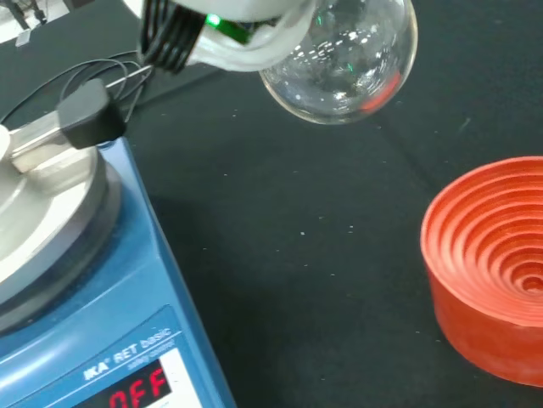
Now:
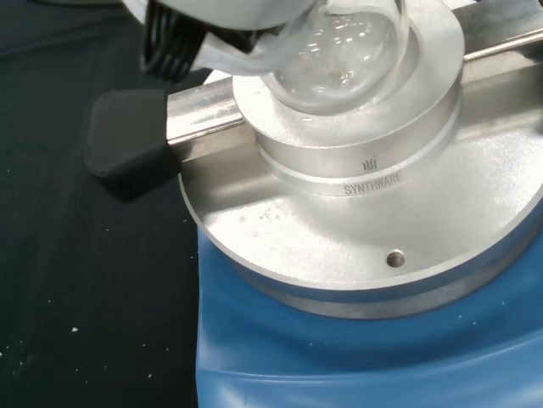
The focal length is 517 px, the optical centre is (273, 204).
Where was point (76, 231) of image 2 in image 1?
out of view
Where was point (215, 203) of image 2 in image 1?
out of view
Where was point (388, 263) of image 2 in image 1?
out of view
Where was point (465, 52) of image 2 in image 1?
[13, 151]
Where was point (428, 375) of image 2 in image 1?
[15, 358]
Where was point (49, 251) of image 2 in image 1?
out of view
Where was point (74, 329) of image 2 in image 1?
out of view
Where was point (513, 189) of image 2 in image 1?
[50, 223]
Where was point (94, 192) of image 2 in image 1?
out of view
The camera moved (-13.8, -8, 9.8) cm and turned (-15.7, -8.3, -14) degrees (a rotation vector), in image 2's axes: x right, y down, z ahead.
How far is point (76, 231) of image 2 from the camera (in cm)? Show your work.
Same point in image 1: out of view, so can't triangulate
Depth ≈ 32.5 cm
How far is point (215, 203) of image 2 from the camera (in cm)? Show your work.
Same point in image 1: out of view, so can't triangulate
Depth ≈ 19.3 cm
